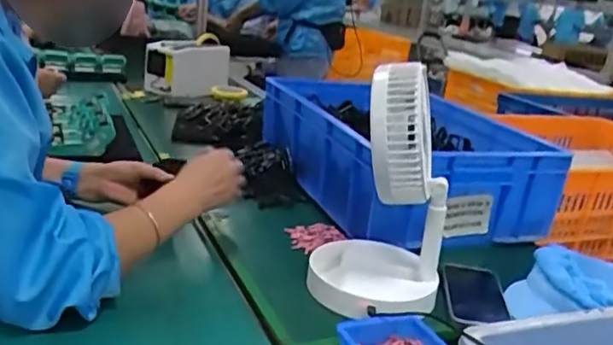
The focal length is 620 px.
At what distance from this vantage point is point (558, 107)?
7.685ft

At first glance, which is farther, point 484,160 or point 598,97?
point 598,97

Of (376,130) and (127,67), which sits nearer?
(376,130)

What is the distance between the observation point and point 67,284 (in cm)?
62.9

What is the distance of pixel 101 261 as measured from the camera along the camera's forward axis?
644 millimetres

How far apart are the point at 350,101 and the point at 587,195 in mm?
545

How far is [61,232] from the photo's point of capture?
0.626m

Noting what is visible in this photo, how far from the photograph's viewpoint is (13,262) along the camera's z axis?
613mm

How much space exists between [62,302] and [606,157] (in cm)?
167.6

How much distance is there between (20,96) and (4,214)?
0.384ft

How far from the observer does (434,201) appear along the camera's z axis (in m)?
0.750

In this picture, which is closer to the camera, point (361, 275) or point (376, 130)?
point (376, 130)

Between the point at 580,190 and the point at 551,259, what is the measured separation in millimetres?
549

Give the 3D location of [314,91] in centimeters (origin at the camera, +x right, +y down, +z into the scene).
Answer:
(1.9, -18.8, 143.8)

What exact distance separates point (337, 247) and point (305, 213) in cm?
18.8

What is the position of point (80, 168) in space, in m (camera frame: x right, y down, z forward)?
(-0.341, -0.006, 0.932)

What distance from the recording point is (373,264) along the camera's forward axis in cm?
81.6

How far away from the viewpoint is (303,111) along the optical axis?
113.9 cm

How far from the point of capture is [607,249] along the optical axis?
142.0 centimetres

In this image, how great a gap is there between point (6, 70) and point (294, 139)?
70.4 cm

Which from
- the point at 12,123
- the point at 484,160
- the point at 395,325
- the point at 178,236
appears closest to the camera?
the point at 12,123

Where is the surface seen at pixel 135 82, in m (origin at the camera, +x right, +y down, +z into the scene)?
(-0.519, -0.273, 1.872)

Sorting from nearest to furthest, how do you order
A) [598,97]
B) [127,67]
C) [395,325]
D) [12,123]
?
[12,123]
[395,325]
[127,67]
[598,97]
